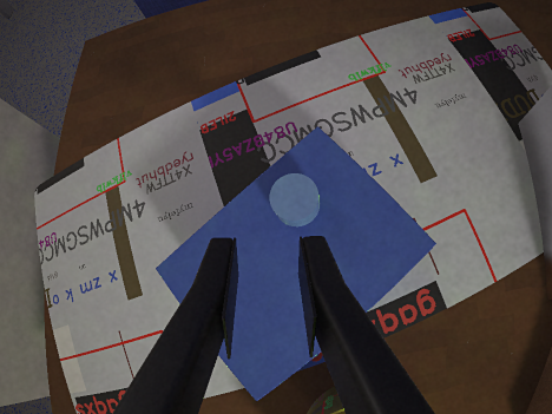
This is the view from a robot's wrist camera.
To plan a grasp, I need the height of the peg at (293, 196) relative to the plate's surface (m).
0.015 metres

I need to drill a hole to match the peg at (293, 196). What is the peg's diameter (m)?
0.024 metres

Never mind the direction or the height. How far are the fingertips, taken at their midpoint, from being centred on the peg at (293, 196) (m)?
0.034 metres

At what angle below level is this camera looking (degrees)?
72°

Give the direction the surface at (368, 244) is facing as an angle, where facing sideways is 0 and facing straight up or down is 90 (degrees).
90°

